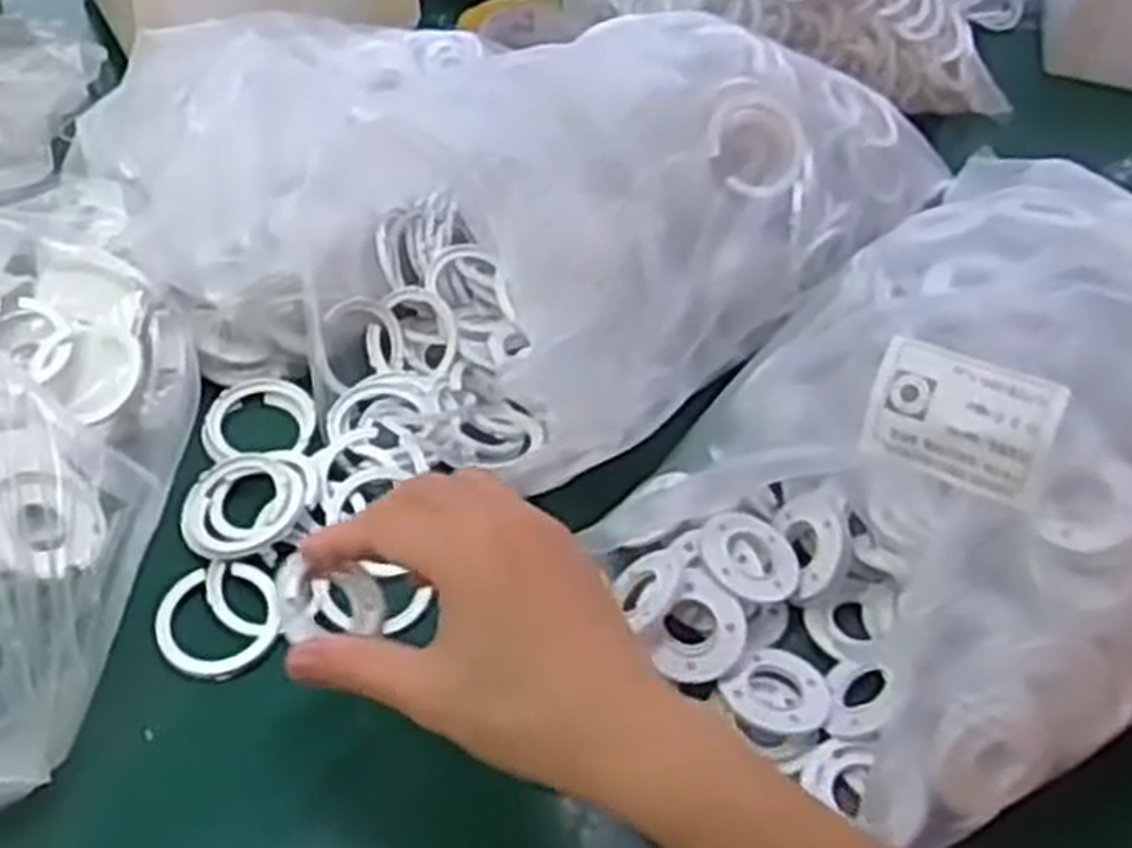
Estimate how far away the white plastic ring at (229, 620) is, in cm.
48.8
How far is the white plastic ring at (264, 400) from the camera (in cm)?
57.4
